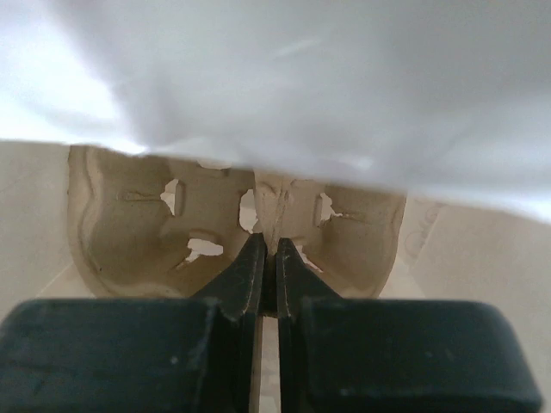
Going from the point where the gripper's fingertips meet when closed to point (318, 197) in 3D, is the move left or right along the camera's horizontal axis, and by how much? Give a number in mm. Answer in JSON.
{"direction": "right", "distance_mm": 26}

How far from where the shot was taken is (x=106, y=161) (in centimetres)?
16.4

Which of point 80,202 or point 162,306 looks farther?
point 80,202

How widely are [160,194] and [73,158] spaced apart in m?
0.046

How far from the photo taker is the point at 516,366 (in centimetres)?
3.0

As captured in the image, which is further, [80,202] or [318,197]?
[318,197]

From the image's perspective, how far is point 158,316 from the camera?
0.033m

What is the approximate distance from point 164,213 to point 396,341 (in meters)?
0.173

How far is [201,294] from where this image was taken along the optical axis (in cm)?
8.5

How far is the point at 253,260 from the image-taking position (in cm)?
11.1

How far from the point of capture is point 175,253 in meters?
0.182

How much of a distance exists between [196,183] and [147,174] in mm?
26

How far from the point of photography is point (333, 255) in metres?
0.197

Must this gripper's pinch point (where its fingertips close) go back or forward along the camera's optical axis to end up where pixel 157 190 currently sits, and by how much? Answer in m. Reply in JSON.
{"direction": "forward", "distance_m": 0.036}

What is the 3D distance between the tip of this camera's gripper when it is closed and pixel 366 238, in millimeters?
69

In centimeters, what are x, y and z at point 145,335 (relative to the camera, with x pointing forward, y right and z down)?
(3.1, -1.2, 1.2)

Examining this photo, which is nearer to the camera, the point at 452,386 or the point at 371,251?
the point at 452,386

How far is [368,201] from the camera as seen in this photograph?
190mm

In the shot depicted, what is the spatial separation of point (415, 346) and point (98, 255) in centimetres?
16.6

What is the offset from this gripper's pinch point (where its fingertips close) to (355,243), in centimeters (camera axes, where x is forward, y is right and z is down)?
(4.4, 4.8, 0.3)

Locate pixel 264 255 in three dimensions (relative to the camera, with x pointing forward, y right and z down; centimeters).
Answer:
(12.1, -0.4, 1.8)

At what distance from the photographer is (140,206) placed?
0.582 feet

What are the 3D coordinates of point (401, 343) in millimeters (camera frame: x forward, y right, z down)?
(31, 12, 13)

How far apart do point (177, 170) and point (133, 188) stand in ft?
0.084

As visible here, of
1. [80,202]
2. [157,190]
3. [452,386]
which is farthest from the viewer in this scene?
[157,190]

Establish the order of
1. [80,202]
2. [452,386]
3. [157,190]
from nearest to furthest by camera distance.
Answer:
[452,386] < [80,202] < [157,190]
